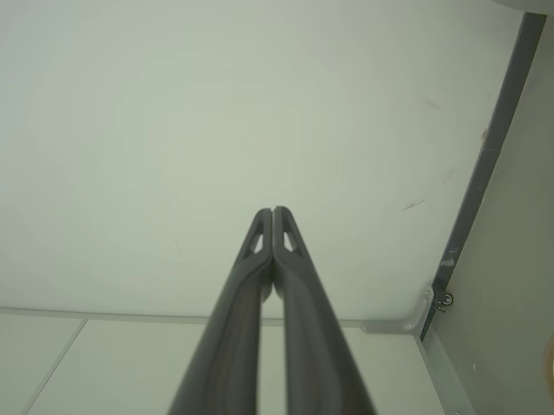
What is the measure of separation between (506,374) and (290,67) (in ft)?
3.061

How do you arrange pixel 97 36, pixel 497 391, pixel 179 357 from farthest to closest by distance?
pixel 179 357, pixel 497 391, pixel 97 36

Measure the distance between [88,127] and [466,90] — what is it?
91.4cm

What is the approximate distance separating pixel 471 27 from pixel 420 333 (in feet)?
3.178

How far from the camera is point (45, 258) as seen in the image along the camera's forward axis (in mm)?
928

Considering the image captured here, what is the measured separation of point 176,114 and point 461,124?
697 mm

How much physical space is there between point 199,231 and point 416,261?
0.721m

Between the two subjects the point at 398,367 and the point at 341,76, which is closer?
the point at 341,76

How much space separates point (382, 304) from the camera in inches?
42.30

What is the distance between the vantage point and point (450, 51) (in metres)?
0.656

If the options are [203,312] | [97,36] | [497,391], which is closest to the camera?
[97,36]

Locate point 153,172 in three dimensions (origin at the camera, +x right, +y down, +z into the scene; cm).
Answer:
(-34.0, -9.7, 77.6)

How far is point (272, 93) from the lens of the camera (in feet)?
2.263

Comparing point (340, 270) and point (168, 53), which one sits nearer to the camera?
point (168, 53)

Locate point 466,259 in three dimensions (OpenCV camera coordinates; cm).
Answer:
(58.5, 16.2, 90.1)

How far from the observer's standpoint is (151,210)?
83.6 centimetres

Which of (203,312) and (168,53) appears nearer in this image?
(168,53)

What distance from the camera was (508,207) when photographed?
0.736 metres

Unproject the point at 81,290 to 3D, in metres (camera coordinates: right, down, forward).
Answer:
(-0.742, 0.313, 1.012)

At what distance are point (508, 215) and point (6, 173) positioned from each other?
1.352m

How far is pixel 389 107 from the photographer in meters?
0.715

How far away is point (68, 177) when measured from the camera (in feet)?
2.537

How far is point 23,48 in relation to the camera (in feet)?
1.994
